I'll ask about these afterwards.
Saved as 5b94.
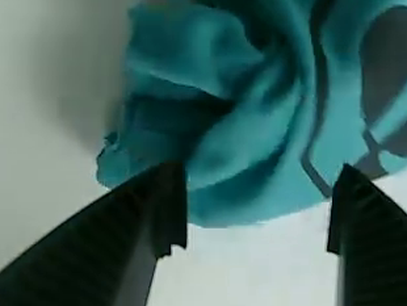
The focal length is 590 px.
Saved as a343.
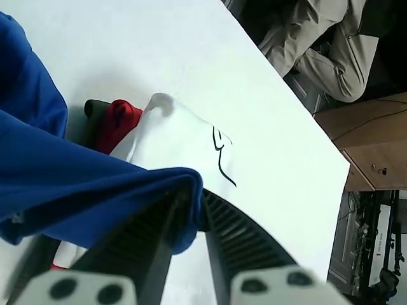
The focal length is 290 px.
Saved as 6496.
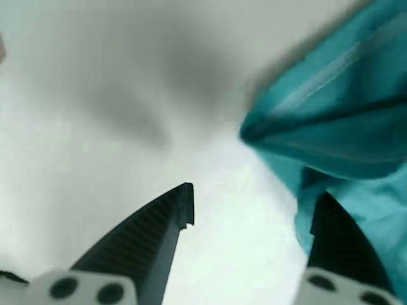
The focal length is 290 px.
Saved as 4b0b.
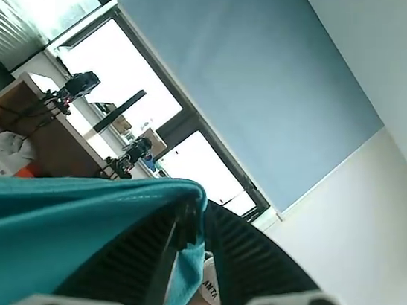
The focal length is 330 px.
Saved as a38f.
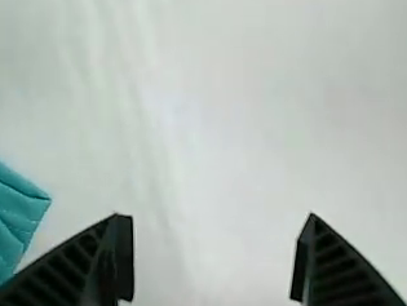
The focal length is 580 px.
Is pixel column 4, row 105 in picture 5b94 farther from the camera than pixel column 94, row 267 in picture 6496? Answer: Yes
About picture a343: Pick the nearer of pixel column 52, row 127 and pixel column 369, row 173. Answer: pixel column 52, row 127
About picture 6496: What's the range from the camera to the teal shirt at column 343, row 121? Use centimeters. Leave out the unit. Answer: 11.9
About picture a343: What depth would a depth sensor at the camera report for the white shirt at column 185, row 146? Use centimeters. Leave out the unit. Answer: 22.0
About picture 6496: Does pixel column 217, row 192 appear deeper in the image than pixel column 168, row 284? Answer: No
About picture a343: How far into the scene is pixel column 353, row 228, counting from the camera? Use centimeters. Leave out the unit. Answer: 199.1
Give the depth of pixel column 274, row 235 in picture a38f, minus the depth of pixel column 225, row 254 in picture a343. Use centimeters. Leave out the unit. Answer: 13.9
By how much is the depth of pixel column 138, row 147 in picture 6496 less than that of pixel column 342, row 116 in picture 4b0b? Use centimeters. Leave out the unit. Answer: 264.9
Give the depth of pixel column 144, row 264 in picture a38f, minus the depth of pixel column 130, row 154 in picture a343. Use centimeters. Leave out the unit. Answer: 4.4
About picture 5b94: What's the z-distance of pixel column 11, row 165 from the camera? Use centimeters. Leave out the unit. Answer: 21.6
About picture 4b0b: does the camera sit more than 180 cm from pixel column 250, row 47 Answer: Yes
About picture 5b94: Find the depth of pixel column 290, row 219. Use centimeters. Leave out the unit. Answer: 24.1
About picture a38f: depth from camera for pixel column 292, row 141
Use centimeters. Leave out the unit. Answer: 21.7
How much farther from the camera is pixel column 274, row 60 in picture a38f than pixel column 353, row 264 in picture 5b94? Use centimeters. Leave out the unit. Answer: 10.5
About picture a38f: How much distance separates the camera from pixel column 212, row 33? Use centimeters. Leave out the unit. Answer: 20.3
